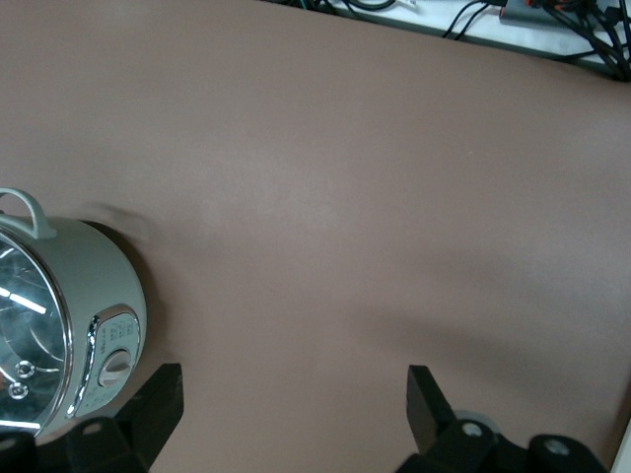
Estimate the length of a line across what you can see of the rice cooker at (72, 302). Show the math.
Actual span ≈ 21.7 cm
Endpoints: (72, 220), (72, 417)
Apparent span = 417 − 220 = 197 px
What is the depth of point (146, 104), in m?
0.48
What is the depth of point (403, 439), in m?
0.44
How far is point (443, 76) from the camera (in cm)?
42.6
